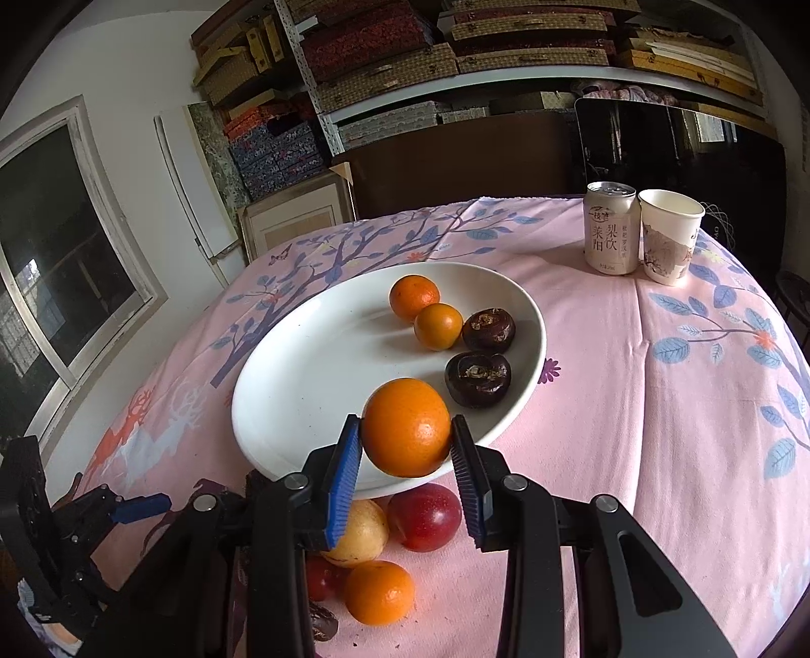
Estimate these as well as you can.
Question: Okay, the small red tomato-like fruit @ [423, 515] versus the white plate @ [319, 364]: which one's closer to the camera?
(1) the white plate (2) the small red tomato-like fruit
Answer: 2

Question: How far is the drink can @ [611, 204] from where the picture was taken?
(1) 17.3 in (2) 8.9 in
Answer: 2

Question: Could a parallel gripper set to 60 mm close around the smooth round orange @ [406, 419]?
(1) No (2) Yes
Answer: 2

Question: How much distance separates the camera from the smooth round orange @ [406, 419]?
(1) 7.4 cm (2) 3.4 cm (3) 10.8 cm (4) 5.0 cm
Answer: 3

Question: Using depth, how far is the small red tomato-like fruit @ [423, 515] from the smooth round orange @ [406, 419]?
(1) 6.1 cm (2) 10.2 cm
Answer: 1

